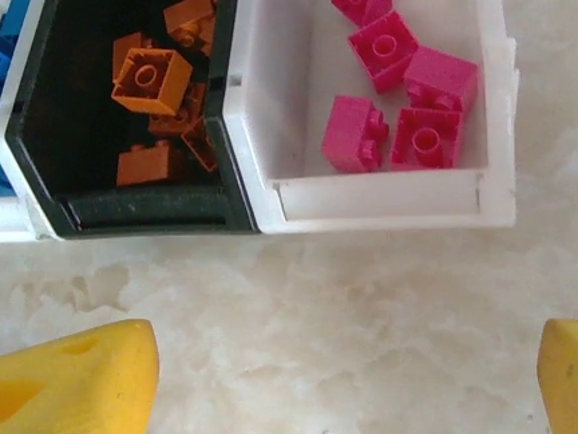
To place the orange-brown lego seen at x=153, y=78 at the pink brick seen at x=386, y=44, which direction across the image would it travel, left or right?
right
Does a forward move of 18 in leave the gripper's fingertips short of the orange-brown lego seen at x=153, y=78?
No.
